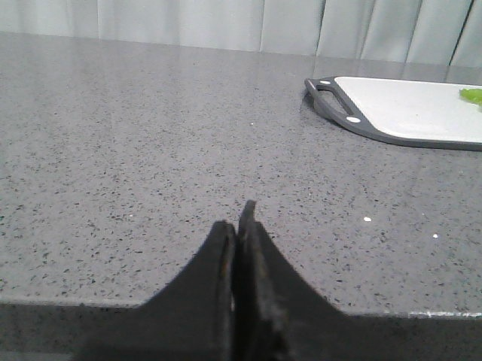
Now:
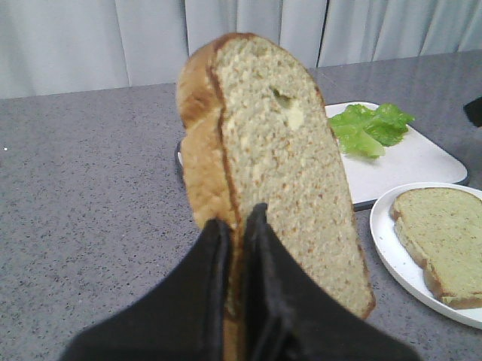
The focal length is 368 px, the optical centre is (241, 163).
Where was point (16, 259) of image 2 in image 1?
[160, 120]
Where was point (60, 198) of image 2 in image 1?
[197, 98]
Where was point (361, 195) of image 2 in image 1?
out of view
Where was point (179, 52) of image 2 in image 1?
[313, 26]
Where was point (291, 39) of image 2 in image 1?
[426, 31]
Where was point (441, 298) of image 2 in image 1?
out of view
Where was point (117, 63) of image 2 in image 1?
[254, 28]
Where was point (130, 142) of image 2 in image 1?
[259, 80]
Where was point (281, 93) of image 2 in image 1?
out of view
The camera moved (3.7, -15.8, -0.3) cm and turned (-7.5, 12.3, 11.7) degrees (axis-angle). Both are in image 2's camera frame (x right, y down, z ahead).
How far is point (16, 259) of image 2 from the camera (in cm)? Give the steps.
In image 1: (160, 120)
Lens distortion: small
Without the rotation = (160, 120) rotated by (7.5, -12.3, -11.7) degrees = (56, 93)
Parallax in y = 93 - 259 = -166 px
Pixels from centre = 93 - 163 = -70 px
Depth = (focal length * move down - pixels from centre * move ahead) / parallax = (368 * (-15.8) - (-70) * (-0.3)) / (-166) = (-5814.4 - 21) / (-166) = -5835.4 / (-166) = 35.2 cm
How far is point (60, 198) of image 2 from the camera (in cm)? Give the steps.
In image 1: (197, 98)
Lens distortion: small
Without the rotation = (197, 98) rotated by (7.5, -12.3, -11.7) degrees = (92, 62)
Parallax in y = 62 - 198 = -136 px
Pixels from centre = 62 - 163 = -101 px
Depth = (focal length * move down - pixels from centre * move ahead) / parallax = (368 * (-15.8) - (-101) * (-0.3)) / (-136) = (-5814.4 - 30.3) / (-136) = -5844.7 / (-136) = 43.0 cm
